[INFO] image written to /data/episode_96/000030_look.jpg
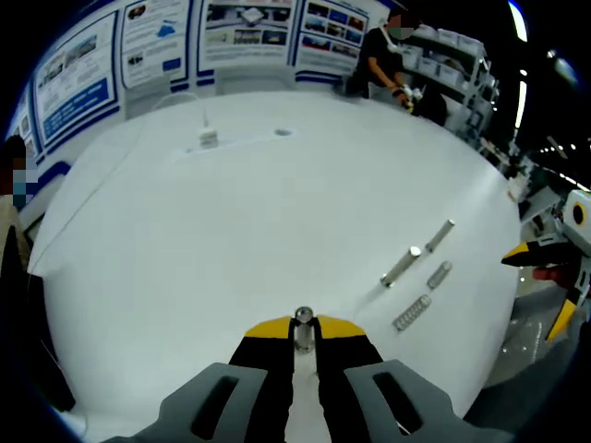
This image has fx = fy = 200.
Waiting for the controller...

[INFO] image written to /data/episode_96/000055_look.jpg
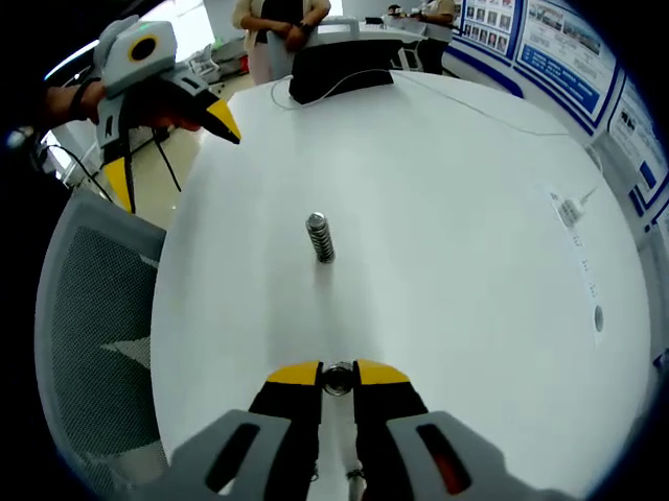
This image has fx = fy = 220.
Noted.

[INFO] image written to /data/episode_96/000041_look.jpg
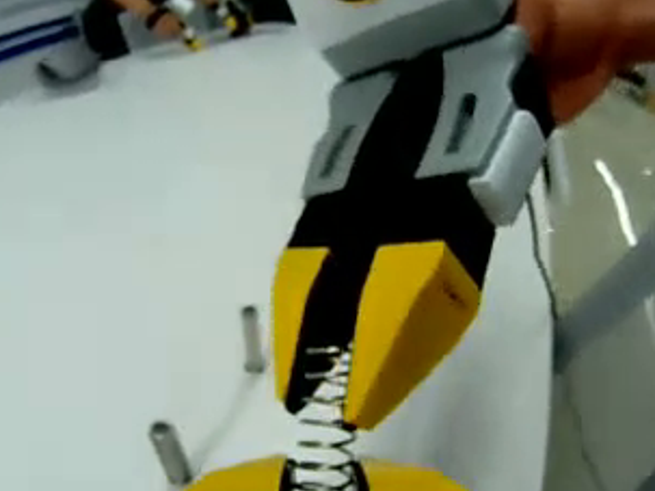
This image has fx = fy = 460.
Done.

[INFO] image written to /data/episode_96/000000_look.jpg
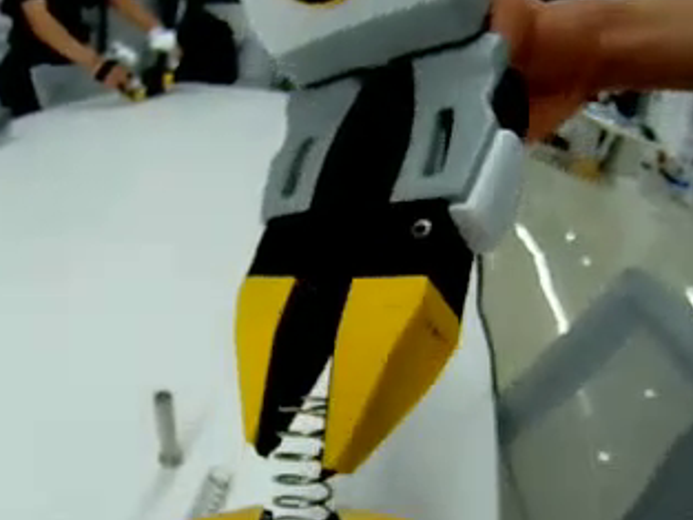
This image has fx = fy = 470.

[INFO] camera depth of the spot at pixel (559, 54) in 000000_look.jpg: 17.3 cm
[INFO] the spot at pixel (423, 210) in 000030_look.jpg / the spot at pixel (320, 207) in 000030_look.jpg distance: 19.2 cm
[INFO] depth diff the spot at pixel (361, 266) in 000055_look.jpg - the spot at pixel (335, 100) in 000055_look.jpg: -14.1 cm
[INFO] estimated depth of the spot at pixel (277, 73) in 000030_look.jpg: 78.1 cm
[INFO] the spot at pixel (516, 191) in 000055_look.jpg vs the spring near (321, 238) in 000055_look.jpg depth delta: 6.5 cm
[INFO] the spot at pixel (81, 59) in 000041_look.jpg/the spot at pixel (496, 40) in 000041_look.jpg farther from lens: The spot at pixel (81, 59) in 000041_look.jpg
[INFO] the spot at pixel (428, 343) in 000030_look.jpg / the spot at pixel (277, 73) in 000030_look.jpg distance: 113.7 cm
